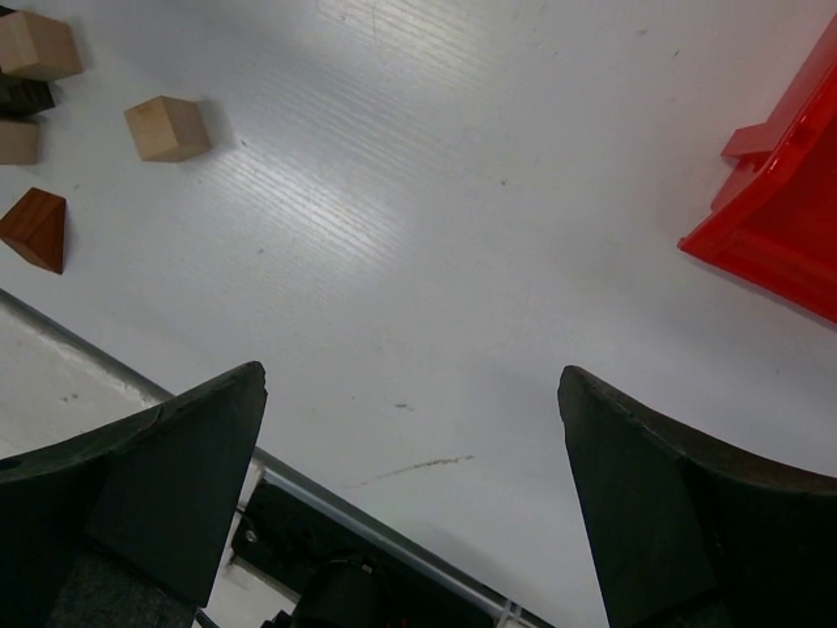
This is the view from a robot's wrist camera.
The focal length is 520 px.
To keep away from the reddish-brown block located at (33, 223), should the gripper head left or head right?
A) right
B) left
A

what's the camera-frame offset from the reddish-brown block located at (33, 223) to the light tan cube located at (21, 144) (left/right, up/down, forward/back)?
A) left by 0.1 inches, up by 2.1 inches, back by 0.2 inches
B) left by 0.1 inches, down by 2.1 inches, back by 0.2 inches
A

